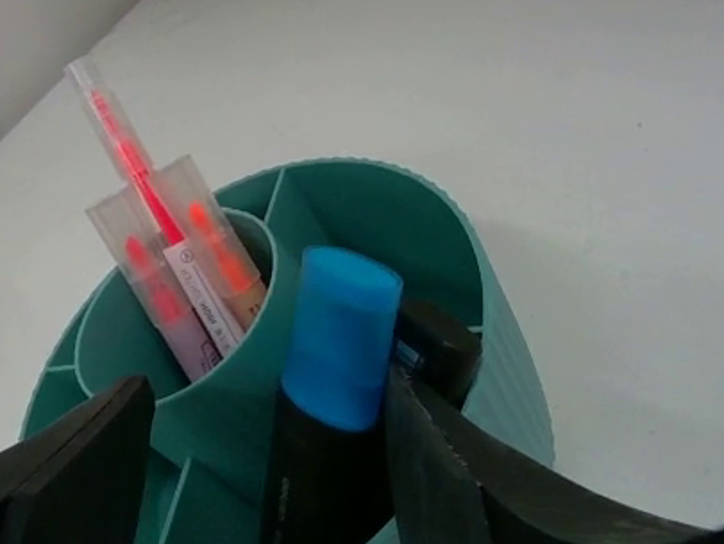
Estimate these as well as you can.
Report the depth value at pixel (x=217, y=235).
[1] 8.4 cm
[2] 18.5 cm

2

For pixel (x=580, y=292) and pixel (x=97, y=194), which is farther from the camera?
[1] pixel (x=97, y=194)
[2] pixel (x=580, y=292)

1

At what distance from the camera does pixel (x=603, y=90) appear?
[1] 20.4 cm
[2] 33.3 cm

2

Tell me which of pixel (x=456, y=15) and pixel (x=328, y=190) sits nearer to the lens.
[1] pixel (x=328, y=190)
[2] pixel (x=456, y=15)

1

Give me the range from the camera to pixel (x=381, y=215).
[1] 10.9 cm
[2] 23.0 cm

2

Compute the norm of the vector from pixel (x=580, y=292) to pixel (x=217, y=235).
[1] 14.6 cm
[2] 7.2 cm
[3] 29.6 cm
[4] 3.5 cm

1

